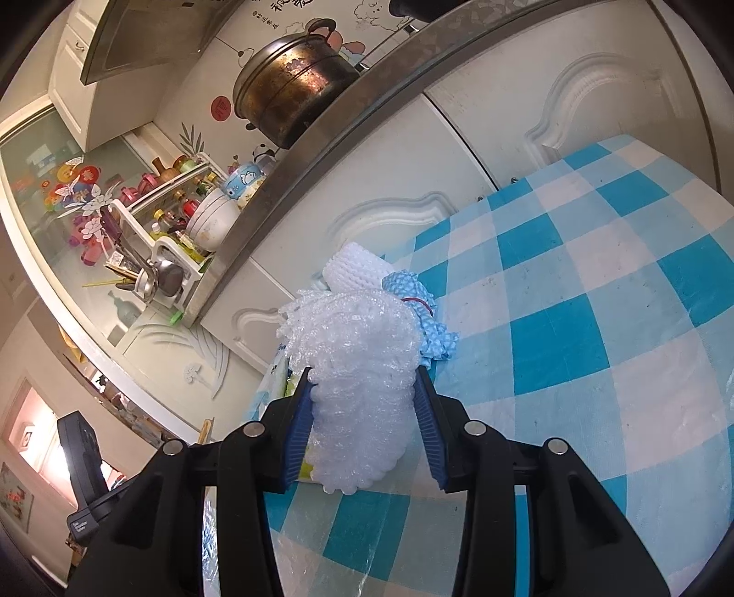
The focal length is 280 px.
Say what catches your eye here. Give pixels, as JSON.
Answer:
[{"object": "white foam net sleeve", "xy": [363, 367]}]

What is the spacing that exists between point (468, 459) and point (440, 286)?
206mm

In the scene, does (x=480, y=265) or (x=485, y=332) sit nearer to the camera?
(x=485, y=332)

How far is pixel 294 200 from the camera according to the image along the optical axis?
1.295 ft

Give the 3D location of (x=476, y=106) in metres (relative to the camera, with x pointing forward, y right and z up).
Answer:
(0.250, 0.123, 0.227)

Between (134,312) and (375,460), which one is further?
(134,312)

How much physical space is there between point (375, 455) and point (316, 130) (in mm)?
338

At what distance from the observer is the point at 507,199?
0.906 feet

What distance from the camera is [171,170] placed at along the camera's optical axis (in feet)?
2.246

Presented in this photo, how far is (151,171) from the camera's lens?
806 mm

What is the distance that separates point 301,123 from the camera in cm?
45.5

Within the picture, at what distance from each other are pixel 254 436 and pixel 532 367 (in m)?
0.142

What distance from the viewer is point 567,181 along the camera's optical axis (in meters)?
0.215

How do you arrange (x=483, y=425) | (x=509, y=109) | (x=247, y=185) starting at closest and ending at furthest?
(x=483, y=425), (x=509, y=109), (x=247, y=185)

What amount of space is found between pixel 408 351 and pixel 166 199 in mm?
880

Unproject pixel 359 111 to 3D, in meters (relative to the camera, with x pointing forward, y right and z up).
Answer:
(0.268, -0.011, 0.219)

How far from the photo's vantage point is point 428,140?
29.6 centimetres

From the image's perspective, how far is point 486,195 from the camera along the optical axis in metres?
0.324
